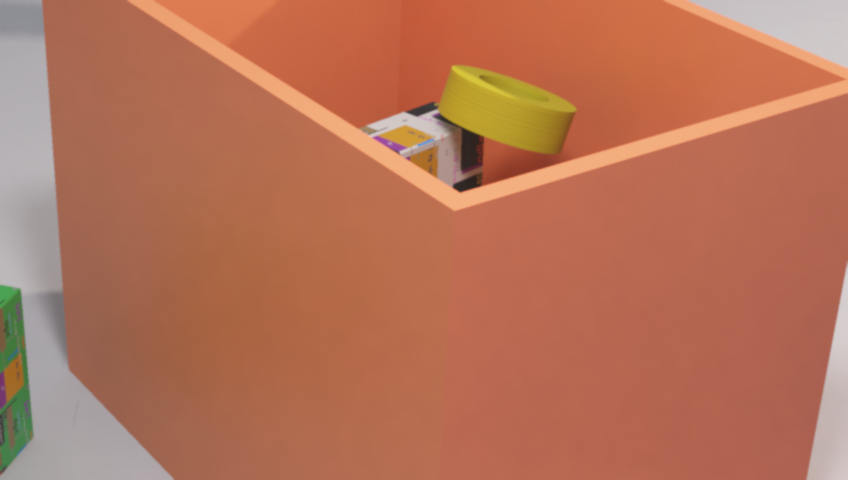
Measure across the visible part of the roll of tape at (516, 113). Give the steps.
True span ≈ 5.5 cm
Edge pixels: (445, 89), (568, 131)
Apparent span = sqrt((568 - 445)^2 + (131 - 89)^2) = 130 px
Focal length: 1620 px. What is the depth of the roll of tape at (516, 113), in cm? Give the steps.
Distance from the camera = focal length * true span / apparent span = 1620 * 5.5 / 130 = 68.5 cm
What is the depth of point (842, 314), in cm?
89.0
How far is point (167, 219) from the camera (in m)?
0.668
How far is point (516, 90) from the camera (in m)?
0.711
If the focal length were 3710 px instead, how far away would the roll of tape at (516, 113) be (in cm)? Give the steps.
Distance from the camera = focal length * true span / apparent span = 3710 * 5.5 / 130 = 157.0 cm
